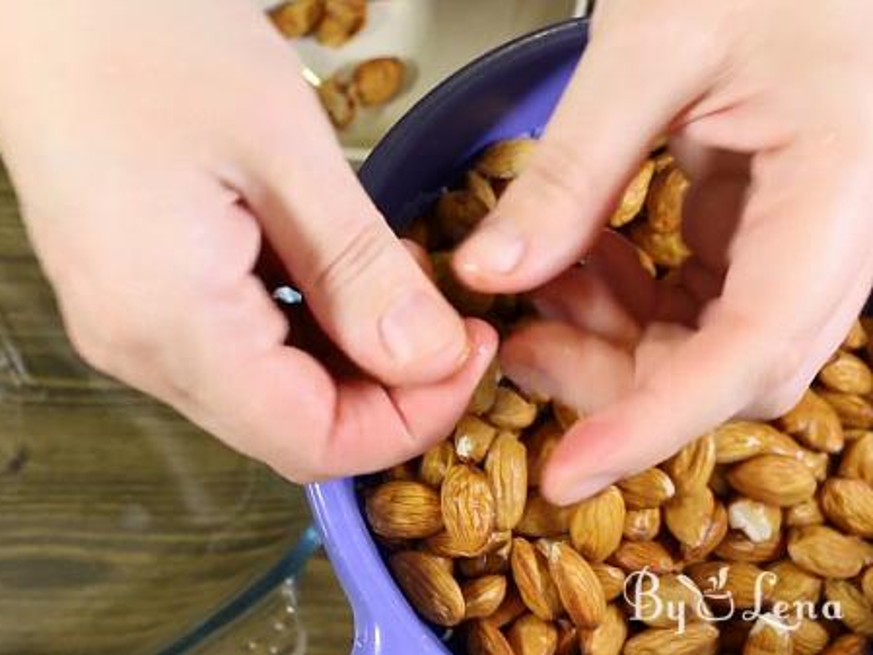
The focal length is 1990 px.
Estimate how far from the lens the almond at (508, 481) is. (Unit: cm) Number only. 45.9
how long is the almond at (508, 481)
(Unit: cm) Number only. 2.2
